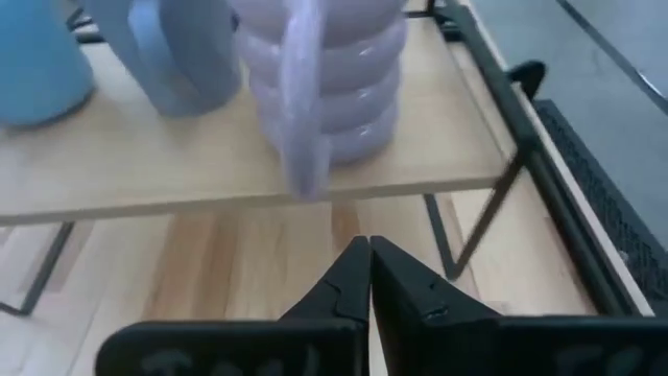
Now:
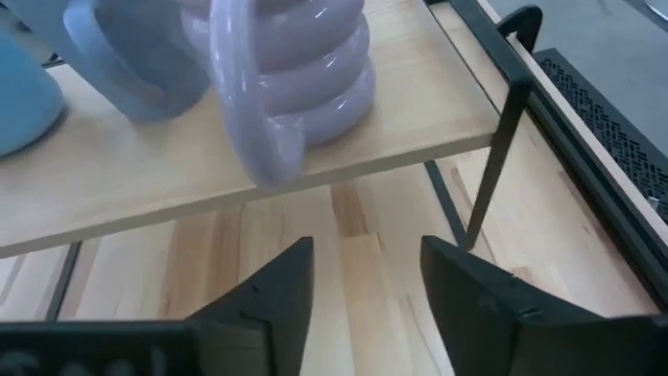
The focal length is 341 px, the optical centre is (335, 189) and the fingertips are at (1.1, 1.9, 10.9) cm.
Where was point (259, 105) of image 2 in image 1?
[315, 124]
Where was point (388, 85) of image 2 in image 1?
[407, 118]
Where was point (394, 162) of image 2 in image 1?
[405, 192]
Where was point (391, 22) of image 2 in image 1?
[415, 58]
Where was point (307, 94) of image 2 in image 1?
[340, 120]
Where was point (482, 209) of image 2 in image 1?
[474, 243]
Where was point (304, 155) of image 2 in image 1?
[328, 172]
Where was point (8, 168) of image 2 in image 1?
[33, 139]
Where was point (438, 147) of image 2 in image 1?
[447, 183]
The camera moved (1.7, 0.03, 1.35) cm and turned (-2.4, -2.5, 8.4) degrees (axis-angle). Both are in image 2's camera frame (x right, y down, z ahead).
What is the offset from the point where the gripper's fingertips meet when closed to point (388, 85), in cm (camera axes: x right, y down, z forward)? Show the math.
In image 1: (407, 118)
Lens distortion: small
With the camera's turn undone = (407, 118) rotated by (2.4, 2.5, -8.4) degrees = (411, 91)
Shift in x = 411 - 388 = 23 px
Pixels from centre = 411 - 335 = 76 px
Depth = (focal length · move right - pixels from centre · move ahead) / shift = (341 · 1.7 - 76 · 1.35) / 23 = (579.7 - 102.6) / 23 = 477.1 / 23 = 20.7 cm
Right of the camera = (x - centre x) · depth / focal length = (388 - 335) · 20.7 / 341 = 3.2 cm
Down from the camera = (y - centre y) · depth / focal length = (85 - 189) · 20.7 / 341 = -6.3 cm
Offset = (right, down, depth) - fingertips = (3.2, -6.3, 20.7) - (1.1, 1.9, 10.9) = (2.1, -8.2, 9.8) cm
Between the fingers? no
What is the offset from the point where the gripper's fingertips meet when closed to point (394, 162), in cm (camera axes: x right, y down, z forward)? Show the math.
In image 1: (405, 192)
Lens distortion: small
With the camera's turn undone = (405, 192) rotated by (2.4, 2.5, -8.4) degrees = (419, 166)
Shift in x = 419 - 394 = 25 px
Pixels from centre = 419 - 335 = 84 px
Depth = (focal length · move right - pixels from centre · move ahead) / shift = (341 · 1.7 - 84 · 1.35) / 25 = (579.7 - 113.4) / 25 = 466.3 / 25 = 18.7 cm
Right of the camera = (x - centre x) · depth / focal length = (394 - 335) · 18.7 / 341 = 3.2 cm
Down from the camera = (y - centre y) · depth / focal length = (162 - 189) · 18.7 / 341 = -1.5 cm
Offset = (right, down, depth) - fingertips = (3.2, -1.5, 18.7) - (1.1, 1.9, 10.9) = (2.1, -3.4, 7.8) cm
Between the fingers? no
